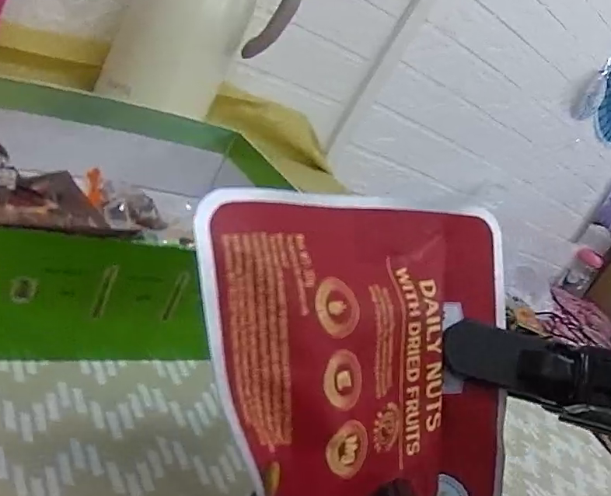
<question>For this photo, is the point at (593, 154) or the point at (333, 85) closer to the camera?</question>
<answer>point at (333, 85)</answer>
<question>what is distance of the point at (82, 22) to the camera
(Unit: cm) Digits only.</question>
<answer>58.6</answer>
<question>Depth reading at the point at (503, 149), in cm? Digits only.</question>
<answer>104.9</answer>
